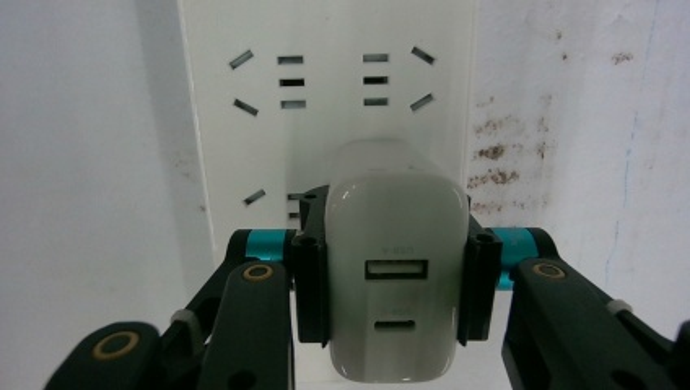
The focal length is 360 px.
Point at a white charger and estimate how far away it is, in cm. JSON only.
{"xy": [394, 244], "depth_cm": 7.3}
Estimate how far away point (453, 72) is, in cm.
10.7
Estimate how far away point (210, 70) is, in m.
0.10
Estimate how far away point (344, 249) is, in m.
0.07
